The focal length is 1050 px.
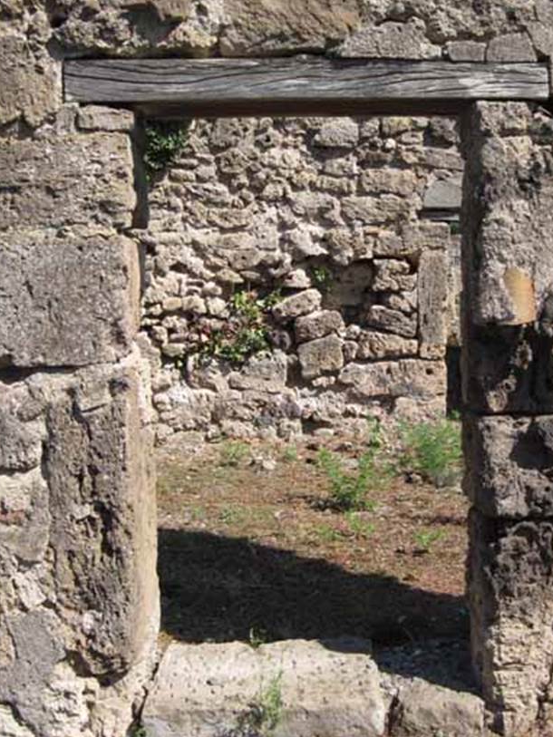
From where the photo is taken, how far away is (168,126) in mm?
7457

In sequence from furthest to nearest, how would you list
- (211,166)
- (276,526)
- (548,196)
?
(211,166)
(276,526)
(548,196)

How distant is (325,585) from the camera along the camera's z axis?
5.04 m

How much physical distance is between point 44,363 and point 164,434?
424 cm

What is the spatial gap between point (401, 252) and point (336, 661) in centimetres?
422

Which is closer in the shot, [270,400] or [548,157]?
[548,157]

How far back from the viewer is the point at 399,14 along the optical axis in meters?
3.44

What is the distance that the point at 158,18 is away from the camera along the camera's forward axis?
11.3 ft

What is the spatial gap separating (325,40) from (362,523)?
3241 mm

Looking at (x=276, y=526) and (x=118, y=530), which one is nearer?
(x=118, y=530)

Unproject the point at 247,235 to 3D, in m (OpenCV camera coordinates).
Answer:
(-0.21, -0.96, 7.60)

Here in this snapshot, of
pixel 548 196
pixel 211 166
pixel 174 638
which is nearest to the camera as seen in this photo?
pixel 548 196

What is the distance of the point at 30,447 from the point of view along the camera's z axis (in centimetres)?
350

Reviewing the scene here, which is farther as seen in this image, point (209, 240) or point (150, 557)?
point (209, 240)

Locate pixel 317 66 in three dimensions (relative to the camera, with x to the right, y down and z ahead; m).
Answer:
(0.14, -1.00, 3.46)

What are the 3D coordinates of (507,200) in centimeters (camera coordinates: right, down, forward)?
(76, -55, 343)

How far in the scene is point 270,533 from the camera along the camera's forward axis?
19.2 ft

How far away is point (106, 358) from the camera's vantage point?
3.52m

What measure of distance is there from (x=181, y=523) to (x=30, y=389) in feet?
8.87

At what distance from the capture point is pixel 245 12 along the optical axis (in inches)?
136

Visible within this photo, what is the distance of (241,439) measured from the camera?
7690 millimetres

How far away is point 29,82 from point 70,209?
0.43 metres

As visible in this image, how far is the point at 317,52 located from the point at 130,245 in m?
0.90
